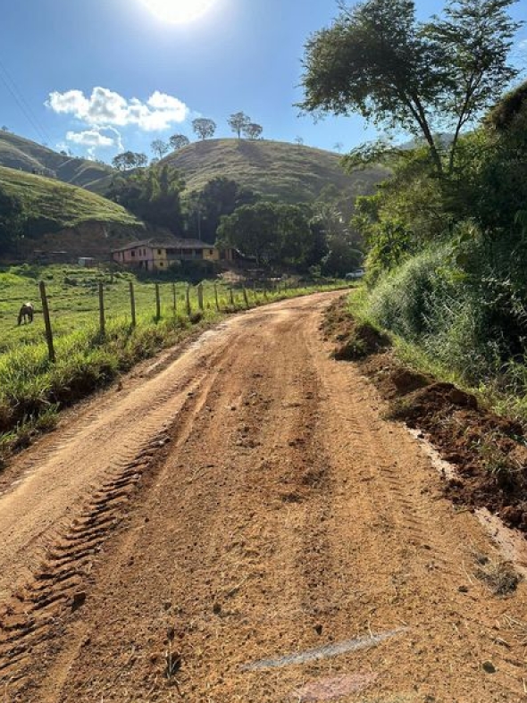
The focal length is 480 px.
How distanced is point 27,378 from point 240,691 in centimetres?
669

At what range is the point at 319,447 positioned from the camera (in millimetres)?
4931

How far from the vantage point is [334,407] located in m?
6.15

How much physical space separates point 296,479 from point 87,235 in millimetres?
75711

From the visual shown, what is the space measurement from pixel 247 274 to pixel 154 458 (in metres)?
59.1

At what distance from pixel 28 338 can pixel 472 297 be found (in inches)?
539

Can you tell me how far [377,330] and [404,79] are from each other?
1027cm

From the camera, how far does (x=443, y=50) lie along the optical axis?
14.8 m

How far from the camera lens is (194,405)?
6742 millimetres

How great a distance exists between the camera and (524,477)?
362 centimetres

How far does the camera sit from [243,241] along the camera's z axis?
6153cm

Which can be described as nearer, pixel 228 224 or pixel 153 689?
pixel 153 689

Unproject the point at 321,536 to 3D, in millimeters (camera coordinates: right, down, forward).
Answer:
(409, 1312, 3399)

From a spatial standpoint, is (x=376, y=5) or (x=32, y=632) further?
(x=376, y=5)

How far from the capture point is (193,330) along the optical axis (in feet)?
49.2

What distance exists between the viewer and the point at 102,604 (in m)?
2.92

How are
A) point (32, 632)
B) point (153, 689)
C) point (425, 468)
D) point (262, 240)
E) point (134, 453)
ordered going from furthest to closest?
point (262, 240) > point (134, 453) > point (425, 468) > point (32, 632) > point (153, 689)

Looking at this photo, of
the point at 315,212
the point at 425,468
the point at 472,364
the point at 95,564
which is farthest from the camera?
the point at 315,212

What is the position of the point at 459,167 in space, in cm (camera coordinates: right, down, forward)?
(421, -395, 1026)

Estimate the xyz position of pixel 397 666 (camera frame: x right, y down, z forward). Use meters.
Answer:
(0.64, 1.50, 2.29)

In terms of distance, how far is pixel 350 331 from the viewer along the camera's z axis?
10569 millimetres

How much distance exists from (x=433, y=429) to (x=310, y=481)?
5.16ft

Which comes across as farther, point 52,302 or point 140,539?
point 52,302
